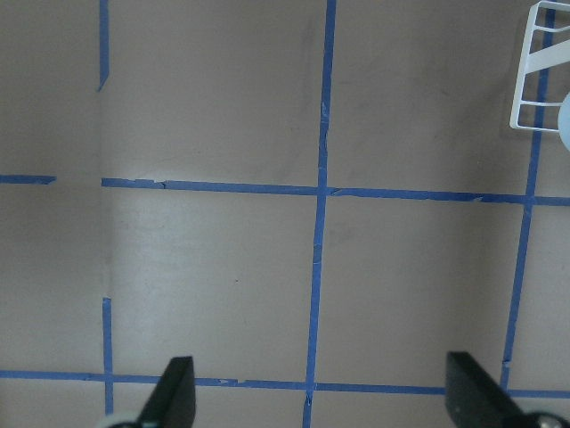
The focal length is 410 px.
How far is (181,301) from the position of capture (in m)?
0.496

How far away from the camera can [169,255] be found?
1.596ft

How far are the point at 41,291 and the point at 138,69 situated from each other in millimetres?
285

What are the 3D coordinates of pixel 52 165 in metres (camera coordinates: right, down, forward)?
(-0.265, -0.057, 0.469)

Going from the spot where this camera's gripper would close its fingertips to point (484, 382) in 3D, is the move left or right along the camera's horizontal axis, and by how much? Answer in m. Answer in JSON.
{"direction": "right", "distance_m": 0.046}

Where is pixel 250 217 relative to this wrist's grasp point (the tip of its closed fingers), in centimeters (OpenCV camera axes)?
(-5.3, -5.6, 31.9)

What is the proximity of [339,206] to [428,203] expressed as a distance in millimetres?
103

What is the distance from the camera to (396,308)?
0.498 meters

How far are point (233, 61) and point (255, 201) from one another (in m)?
0.155

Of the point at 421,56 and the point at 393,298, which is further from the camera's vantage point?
the point at 393,298

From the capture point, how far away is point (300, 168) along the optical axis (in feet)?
1.543

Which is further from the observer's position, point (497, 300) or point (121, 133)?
point (497, 300)

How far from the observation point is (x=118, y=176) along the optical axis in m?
0.471

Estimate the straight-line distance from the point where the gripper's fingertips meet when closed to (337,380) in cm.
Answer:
38.5

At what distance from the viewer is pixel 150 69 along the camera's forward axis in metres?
0.452

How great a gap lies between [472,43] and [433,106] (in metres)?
0.078

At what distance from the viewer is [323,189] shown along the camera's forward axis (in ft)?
1.556

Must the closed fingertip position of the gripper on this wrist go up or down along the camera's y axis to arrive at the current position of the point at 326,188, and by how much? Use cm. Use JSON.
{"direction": "up", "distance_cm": 8.9}

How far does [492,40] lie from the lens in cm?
44.8

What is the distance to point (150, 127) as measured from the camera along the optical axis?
46.3 centimetres

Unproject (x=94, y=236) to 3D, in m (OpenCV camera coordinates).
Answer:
(-0.223, 0.025, 0.482)

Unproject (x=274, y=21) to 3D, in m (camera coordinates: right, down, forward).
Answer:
(-0.012, -0.208, 0.445)

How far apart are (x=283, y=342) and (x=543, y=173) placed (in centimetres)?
36.2

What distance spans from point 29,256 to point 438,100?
1.653 feet

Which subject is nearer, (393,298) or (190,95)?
(190,95)
